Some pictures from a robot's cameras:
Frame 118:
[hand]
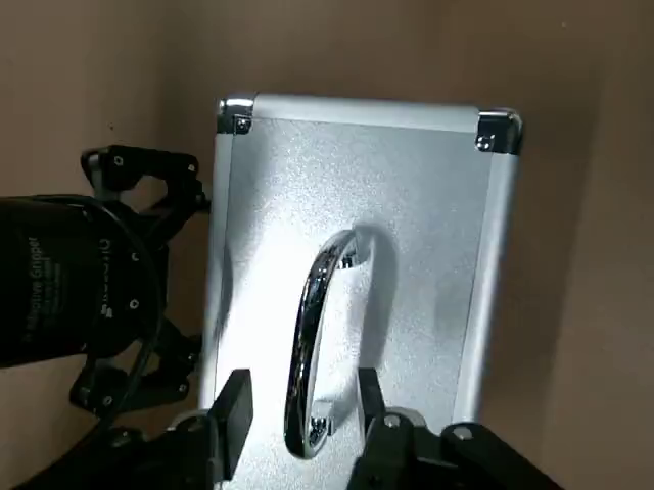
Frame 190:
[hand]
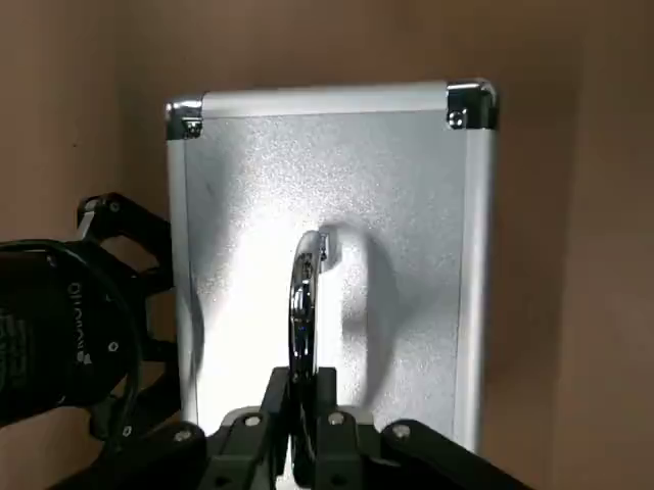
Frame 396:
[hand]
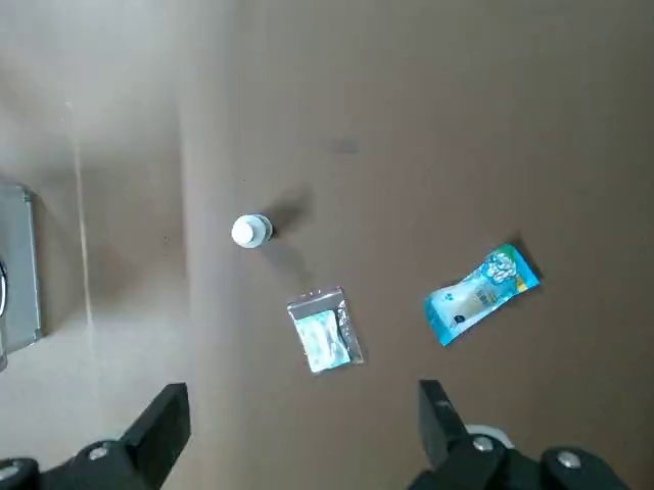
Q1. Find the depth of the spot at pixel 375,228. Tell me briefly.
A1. 602 millimeters.

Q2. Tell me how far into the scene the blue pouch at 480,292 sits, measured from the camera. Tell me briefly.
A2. 599 millimeters.

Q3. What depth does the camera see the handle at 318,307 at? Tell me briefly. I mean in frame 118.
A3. Close to 162 millimeters.

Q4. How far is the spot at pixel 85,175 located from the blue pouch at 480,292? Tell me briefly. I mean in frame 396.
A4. Around 637 millimeters.

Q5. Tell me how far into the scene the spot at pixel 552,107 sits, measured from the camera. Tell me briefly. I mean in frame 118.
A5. 317 millimeters, roughly.

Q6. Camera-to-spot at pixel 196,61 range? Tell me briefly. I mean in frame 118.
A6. About 372 millimeters.

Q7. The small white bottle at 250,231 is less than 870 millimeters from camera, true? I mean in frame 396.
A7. Yes.

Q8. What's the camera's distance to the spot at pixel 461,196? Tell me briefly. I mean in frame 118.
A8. The depth is 190 millimeters.

